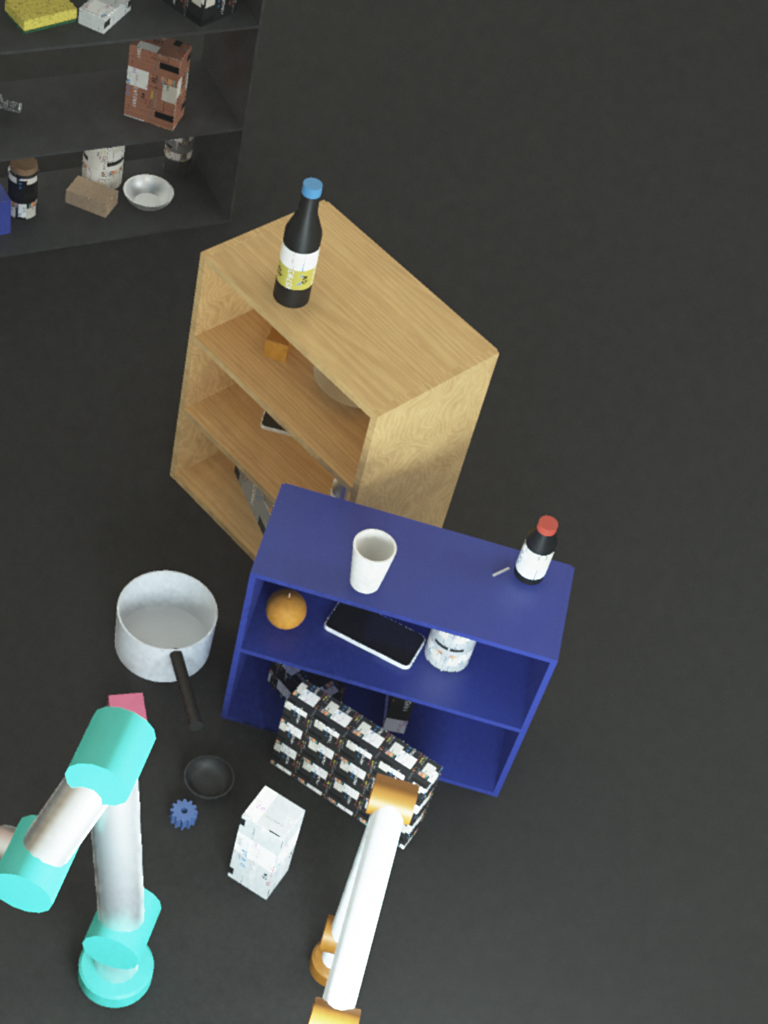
- how far away is the box at x=347, y=755 from the camera in this shot
Answer in m. Answer in JSON.
- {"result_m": 2.72}
- distance camera the cup at x=371, y=559
Answer in m. Answer in JSON.
- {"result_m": 2.63}
- Can you tell if the spot at pixel x=594, y=528 is more than 2 meters away from the camera? Answer in JSON.
- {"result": true}
- How much distance separates the camera from the spot at pixel x=124, y=801 (m)? Answer in JSON.
- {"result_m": 2.12}
- Measure the spot at pixel x=744, y=971 to the phone at x=375, y=634, straight line. Answer in m. Answer in JSON.
- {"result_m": 0.81}
- Camera-to-phone at x=375, y=634 range (m)? Answer in JSON.
- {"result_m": 2.80}
- Checking: how far is the spot at pixel x=269, y=691 from my camera right now (m)? Answer in JSON.
- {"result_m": 2.93}
